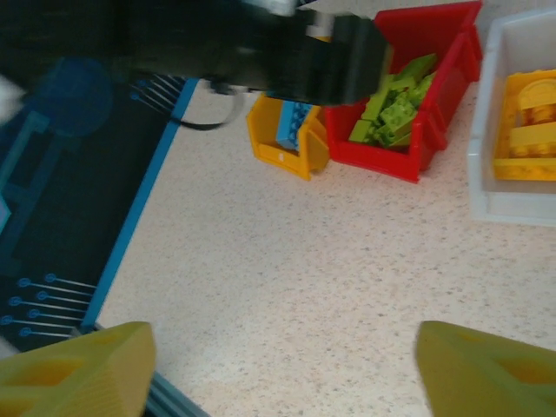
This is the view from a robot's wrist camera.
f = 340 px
Question: Please tell me the depth of the point at (x=313, y=120) as seen from the camera.
Answer: 40.8 cm

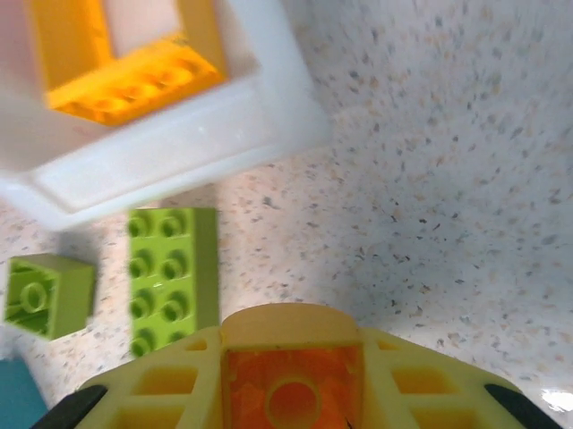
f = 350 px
Question: Please tell me the depth of the point at (x=144, y=350) as seen from the camera.
Answer: 14.1 cm

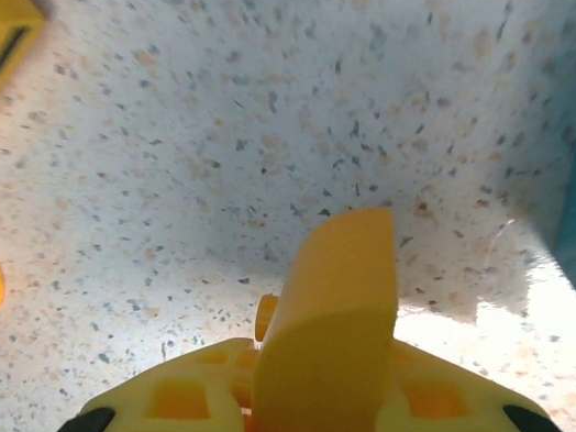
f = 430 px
Question: Please tell me the depth of the point at (x=402, y=268) as seen from the camera.
Answer: 10.4 cm

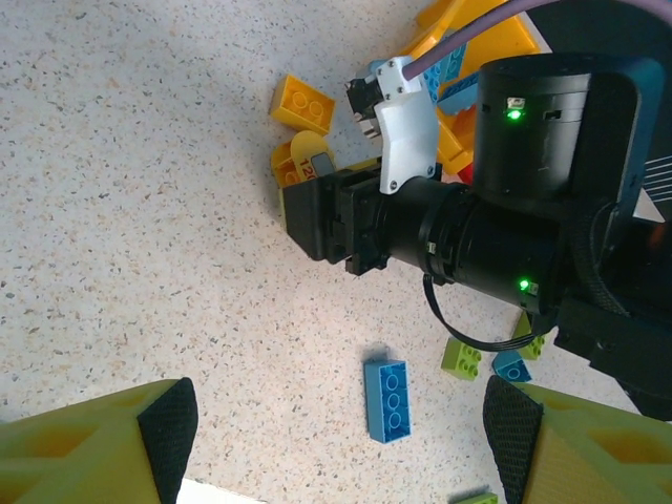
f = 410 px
Question: Please tell me the depth of the point at (x=138, y=330) as seen from the camera.
Answer: 26.3 cm

